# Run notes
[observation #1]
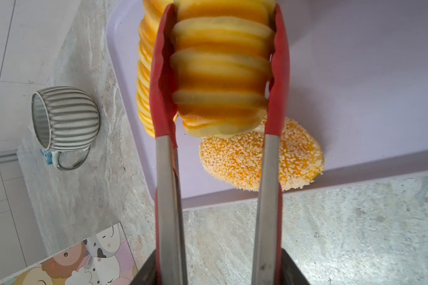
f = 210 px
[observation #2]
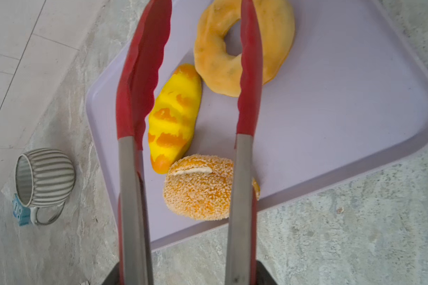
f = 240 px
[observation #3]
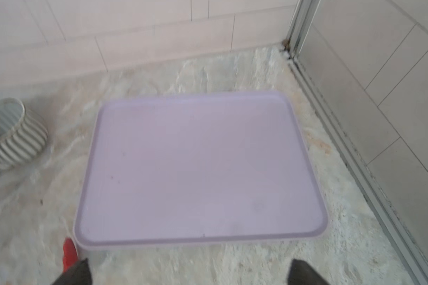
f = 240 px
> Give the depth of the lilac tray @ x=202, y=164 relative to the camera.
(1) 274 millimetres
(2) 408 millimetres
2
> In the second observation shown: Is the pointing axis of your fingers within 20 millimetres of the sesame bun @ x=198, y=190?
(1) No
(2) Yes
1
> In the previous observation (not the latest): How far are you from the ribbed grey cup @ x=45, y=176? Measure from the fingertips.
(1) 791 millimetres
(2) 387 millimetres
2
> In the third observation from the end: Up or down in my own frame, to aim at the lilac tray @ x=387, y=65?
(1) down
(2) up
2
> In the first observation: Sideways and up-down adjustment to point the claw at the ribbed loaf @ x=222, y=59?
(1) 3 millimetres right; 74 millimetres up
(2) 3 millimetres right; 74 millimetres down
1
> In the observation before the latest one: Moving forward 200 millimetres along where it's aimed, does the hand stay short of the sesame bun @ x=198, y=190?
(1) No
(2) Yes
1
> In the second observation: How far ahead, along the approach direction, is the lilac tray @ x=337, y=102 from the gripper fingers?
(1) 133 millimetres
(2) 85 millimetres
1
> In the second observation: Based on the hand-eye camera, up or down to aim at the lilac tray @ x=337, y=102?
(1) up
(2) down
1
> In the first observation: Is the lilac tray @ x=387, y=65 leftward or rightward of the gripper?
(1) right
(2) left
1
